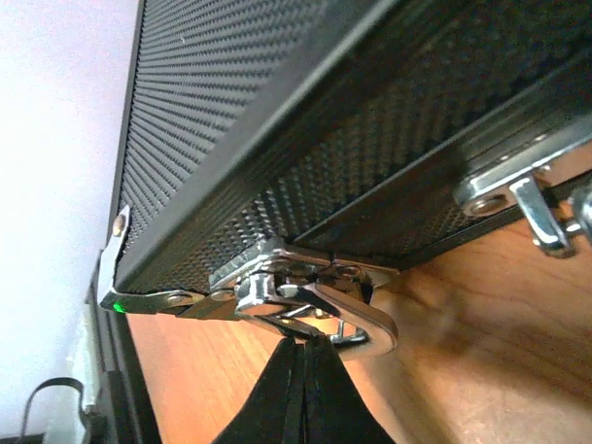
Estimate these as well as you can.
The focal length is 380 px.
Input: Camera-to-point at x=227, y=357 range (inches)? Round it.
Output: 6 inches
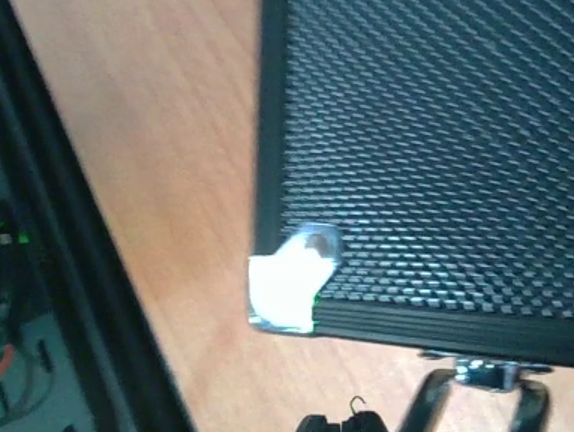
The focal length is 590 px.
Input: Camera-to-point at x=412, y=153 range (inches)? Round it.
Output: 4 inches
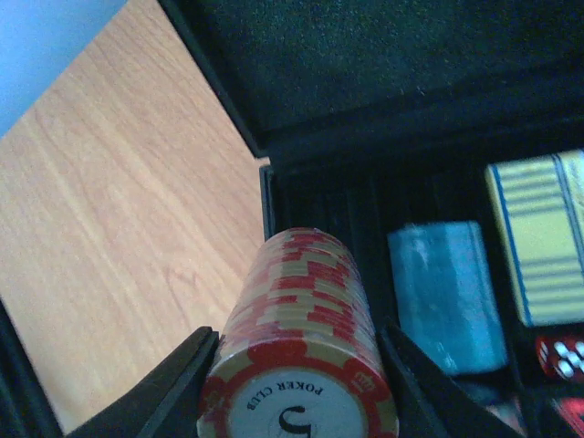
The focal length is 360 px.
Input: Camera-to-point at x=170, y=240 range (inches)? Round it.
Output: 9 inches
